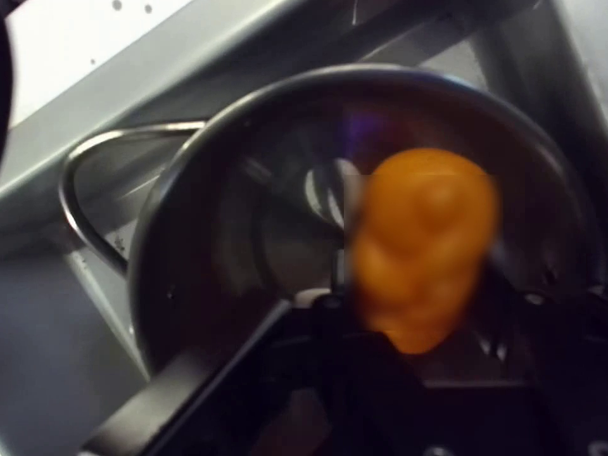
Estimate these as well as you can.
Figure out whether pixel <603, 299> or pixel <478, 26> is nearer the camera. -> pixel <603, 299>
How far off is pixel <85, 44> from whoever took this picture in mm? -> ~133 mm
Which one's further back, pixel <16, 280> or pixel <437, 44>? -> pixel <16, 280>
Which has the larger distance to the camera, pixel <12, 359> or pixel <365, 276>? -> pixel <12, 359>
